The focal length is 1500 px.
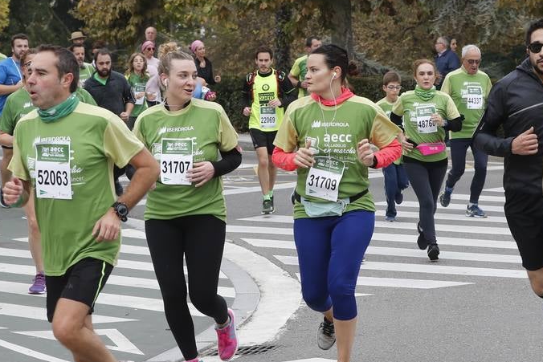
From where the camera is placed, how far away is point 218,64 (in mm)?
56337

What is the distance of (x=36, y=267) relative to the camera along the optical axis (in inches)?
487

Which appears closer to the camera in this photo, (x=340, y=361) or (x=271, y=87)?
(x=340, y=361)

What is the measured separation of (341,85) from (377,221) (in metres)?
8.32

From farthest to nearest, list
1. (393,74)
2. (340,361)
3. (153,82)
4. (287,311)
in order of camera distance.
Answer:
(153,82) → (393,74) → (287,311) → (340,361)

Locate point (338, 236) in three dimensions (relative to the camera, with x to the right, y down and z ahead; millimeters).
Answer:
(363, 300, 8104)

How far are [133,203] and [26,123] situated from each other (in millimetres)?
658

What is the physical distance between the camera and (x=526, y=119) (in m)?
7.91

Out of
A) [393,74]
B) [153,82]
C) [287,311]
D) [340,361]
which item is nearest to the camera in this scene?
[340,361]

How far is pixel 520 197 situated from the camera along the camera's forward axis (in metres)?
7.91

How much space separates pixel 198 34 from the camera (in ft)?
198

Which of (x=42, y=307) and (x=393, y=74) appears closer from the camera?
(x=42, y=307)

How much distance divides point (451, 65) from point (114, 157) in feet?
59.2

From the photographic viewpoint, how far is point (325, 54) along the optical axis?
821 cm

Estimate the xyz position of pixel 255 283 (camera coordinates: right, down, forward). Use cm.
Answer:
(-13, 85, 1234)

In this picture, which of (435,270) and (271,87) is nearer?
(435,270)

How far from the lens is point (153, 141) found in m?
8.26

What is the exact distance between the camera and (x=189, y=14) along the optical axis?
42614mm

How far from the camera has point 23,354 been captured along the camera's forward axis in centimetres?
921

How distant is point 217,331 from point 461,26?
1287 inches

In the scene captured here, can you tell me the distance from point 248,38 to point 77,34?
33.4 meters

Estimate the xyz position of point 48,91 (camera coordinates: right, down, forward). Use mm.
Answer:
(-993, -401, 6674)

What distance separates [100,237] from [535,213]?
2491 mm
